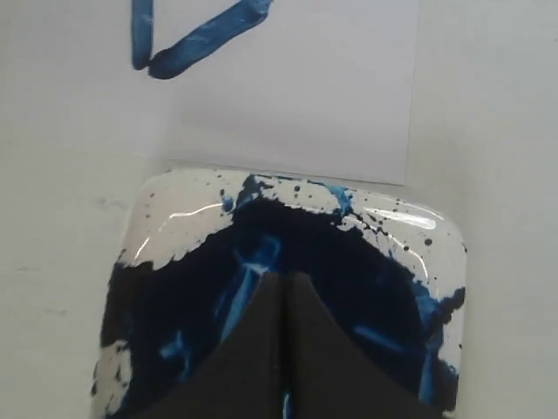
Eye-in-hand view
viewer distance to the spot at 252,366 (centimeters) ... 7.3
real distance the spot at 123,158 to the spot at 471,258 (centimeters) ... 26.3
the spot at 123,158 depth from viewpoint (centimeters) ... 31.5
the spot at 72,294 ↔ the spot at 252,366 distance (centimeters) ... 27.5
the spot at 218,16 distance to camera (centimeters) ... 32.5
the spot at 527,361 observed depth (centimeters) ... 30.7
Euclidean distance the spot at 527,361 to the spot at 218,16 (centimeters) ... 33.6
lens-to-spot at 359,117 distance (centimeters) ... 32.1
